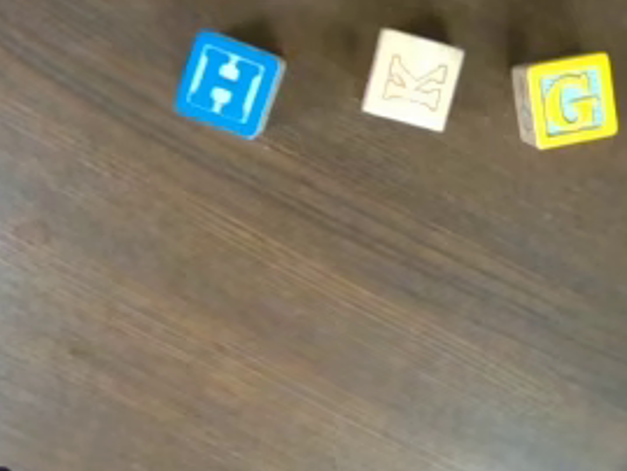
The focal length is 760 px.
> Depth of point (217, 36) from the viewer in cm? No need to be exact. Spell it out.
Twenty-seven centimetres
> So how far away from us is point (127, 409) in this picture in cm? No need to be exact. Spell it out.
Thirty-four centimetres
> What's the camera's distance to point (292, 453) in cm? No need to be exact. Spell it out.
Thirty-four centimetres
